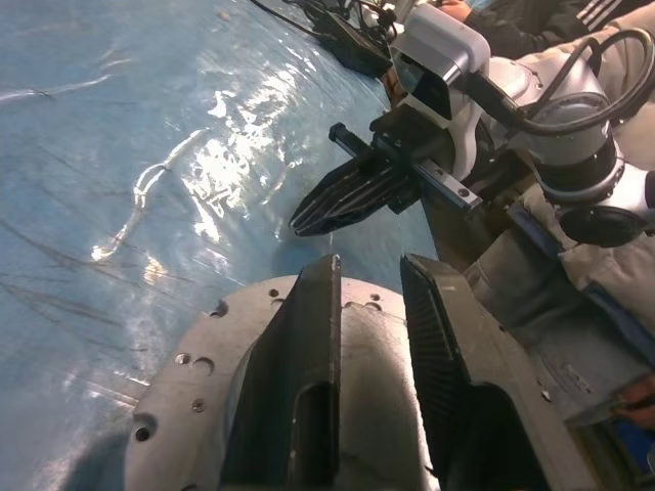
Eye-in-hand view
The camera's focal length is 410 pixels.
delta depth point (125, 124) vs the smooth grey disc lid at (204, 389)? 108 mm
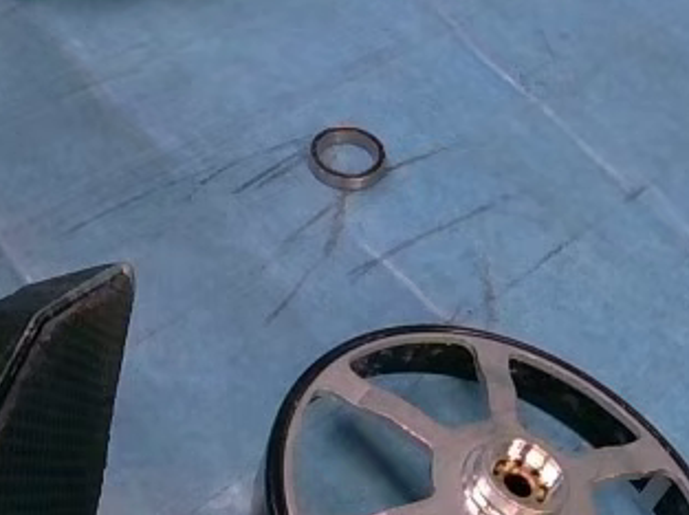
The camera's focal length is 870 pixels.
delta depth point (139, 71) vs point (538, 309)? 32 mm
